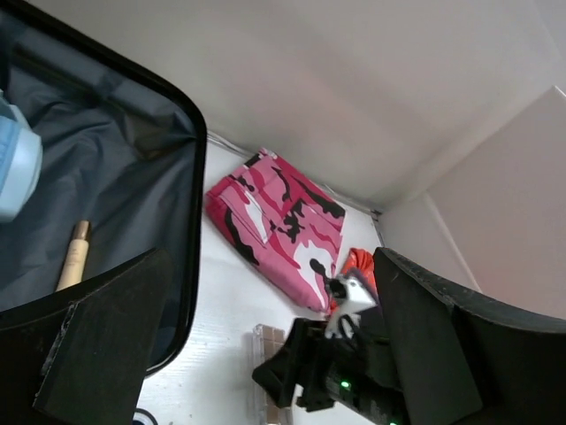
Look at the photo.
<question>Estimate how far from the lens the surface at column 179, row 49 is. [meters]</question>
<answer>~0.582 m.</answer>
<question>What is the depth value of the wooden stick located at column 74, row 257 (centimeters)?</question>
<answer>~38.4 cm.</answer>
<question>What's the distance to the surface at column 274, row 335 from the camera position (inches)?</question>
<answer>~20.9 in.</answer>
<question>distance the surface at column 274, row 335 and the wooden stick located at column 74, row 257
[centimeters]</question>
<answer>~29.7 cm.</answer>
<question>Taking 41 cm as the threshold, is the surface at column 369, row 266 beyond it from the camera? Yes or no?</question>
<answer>Yes.</answer>
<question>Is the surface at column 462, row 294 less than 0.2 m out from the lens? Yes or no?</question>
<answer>Yes.</answer>
